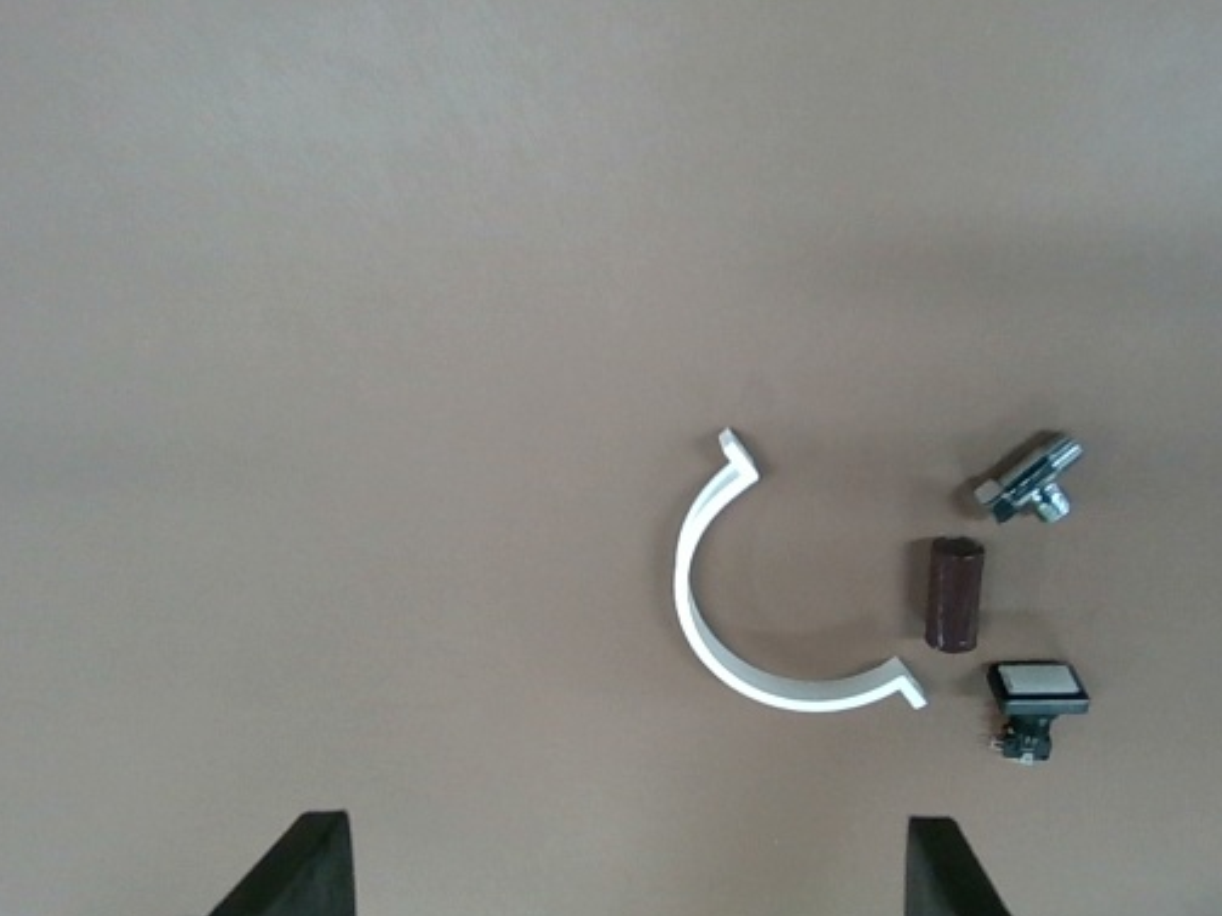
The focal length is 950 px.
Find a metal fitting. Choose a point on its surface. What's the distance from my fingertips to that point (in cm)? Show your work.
Where the fingertips would meet: at (628, 869), depth: about 16.4 cm
Metal fitting: at (1028, 489), depth: about 51.1 cm
Forward = object depth - fingertip depth = 51.1 - 16.4 = 34.7 cm
Right of the fingertips: about 19.6 cm
Down from the fingertips: about -7.5 cm
Total distance = sqrt(forward^2 + right^2 + down^2) = sqrt(34.7^2 + 19.6^2 + (-7.5)^2) = 40.6 cm
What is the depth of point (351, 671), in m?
0.578
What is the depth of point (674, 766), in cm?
59.7
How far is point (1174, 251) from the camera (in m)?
0.484
